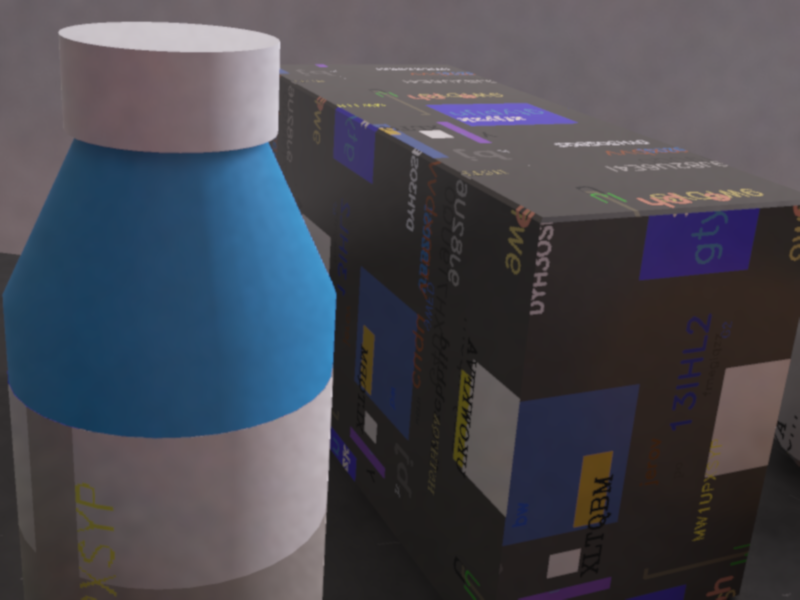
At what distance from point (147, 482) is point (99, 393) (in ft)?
0.047

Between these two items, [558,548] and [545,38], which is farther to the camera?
[545,38]

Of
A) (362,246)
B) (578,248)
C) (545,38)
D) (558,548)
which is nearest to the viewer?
(578,248)

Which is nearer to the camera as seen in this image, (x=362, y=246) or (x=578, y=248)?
(x=578, y=248)

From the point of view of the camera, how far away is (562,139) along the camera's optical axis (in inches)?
9.52

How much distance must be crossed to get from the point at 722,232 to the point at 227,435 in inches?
4.11

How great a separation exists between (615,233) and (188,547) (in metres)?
0.091

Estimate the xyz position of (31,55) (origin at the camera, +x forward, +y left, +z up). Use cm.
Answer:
(56.3, 19.8, 13.2)

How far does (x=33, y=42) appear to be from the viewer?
56.0cm

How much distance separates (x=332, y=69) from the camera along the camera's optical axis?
317 mm

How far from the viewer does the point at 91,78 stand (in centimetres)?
13.5

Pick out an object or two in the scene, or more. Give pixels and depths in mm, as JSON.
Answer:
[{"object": "box", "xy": [542, 332], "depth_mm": 187}]

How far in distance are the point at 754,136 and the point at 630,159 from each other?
0.322m

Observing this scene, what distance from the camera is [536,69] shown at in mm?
524

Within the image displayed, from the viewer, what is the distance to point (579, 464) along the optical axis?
0.665ft

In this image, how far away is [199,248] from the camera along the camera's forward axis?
0.139 m

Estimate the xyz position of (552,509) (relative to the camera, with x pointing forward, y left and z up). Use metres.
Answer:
(0.204, -0.030, -0.041)

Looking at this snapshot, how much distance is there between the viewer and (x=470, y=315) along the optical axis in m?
0.205
